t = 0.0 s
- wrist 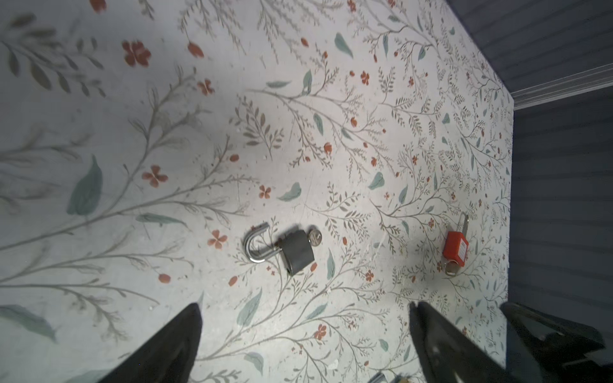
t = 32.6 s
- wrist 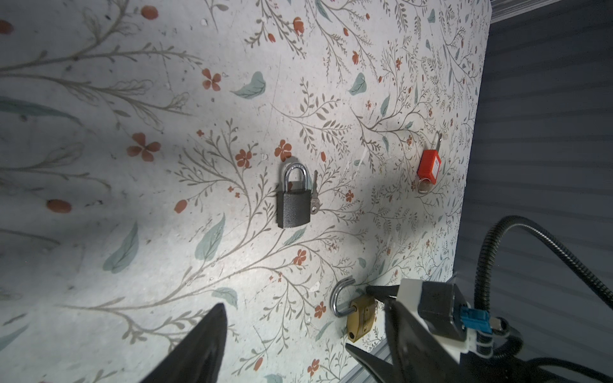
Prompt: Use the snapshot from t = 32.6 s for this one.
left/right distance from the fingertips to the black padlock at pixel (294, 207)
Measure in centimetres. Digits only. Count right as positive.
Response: -0.8

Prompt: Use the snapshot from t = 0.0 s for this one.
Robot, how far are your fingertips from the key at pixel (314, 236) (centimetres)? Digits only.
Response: 13.3

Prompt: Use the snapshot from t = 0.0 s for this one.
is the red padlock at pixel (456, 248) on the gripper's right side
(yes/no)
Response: Yes.

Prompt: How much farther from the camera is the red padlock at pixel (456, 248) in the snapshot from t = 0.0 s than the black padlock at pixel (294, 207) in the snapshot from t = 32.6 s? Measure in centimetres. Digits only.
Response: 19.0

